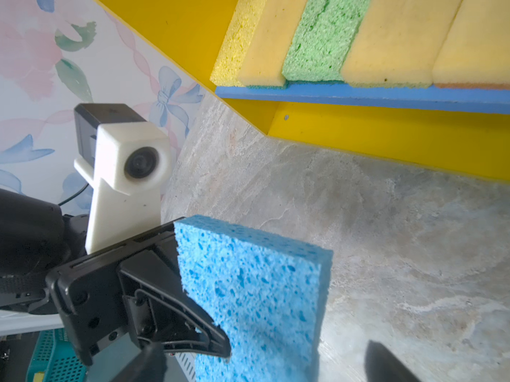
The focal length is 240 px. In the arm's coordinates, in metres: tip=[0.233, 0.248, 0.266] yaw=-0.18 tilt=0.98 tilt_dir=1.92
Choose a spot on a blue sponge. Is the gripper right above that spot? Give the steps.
Blue sponge: pixel (255, 276)
Where the gripper would land: (280, 351)
Offset right in the image ~ -0.002 m
Offset up in the image ~ 0.028 m
Image right, in the arm's axes = (cos(yaw), sin(yaw)) = (cos(-0.18), sin(-0.18)) = (0.984, -0.179)
Image up, in the arm's axes = (-sin(yaw), cos(yaw)) = (0.179, 0.984)
Move = offset right * image right + offset up * image up = -0.002 * (0.984, -0.179) + 0.028 * (0.179, 0.984) = (0.003, 0.028) m
New position = tip + move = (0.233, 0.248) + (0.003, 0.028) = (0.236, 0.276) m
Length of the move = sqrt(0.003**2 + 0.028**2) = 0.028 m
Lined up (within 0.02 m)? 0.028 >= 0.02, so no
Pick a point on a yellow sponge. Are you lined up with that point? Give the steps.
Yellow sponge: pixel (230, 44)
Where the gripper would land: (280, 351)
Offset right in the image ~ -0.117 m
Offset up in the image ~ 0.337 m
Image right, in the arm's axes = (cos(yaw), sin(yaw)) = (cos(-0.18), sin(-0.18)) = (0.984, -0.179)
Image up, in the arm's axes = (-sin(yaw), cos(yaw)) = (0.179, 0.984)
Move = offset right * image right + offset up * image up = -0.117 * (0.984, -0.179) + 0.337 * (0.179, 0.984) = (-0.055, 0.353) m
New position = tip + move = (0.233, 0.248) + (-0.055, 0.353) = (0.178, 0.601) m
Length of the move = sqrt((-0.055)**2 + 0.353**2) = 0.357 m
Lined up (within 0.02 m)? 0.357 >= 0.02, so no
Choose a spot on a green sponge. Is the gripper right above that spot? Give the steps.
Green sponge: pixel (330, 23)
Where the gripper would land: (280, 351)
Offset right in the image ~ 0.019 m
Offset up in the image ~ 0.252 m
Image right, in the arm's axes = (cos(yaw), sin(yaw)) = (cos(-0.18), sin(-0.18)) = (0.984, -0.179)
Image up, in the arm's axes = (-sin(yaw), cos(yaw)) = (0.179, 0.984)
Move = offset right * image right + offset up * image up = 0.019 * (0.984, -0.179) + 0.252 * (0.179, 0.984) = (0.064, 0.245) m
New position = tip + move = (0.233, 0.248) + (0.064, 0.245) = (0.297, 0.493) m
Length of the move = sqrt(0.064**2 + 0.245**2) = 0.253 m
Lined up (within 0.02 m)? 0.253 >= 0.02, so no
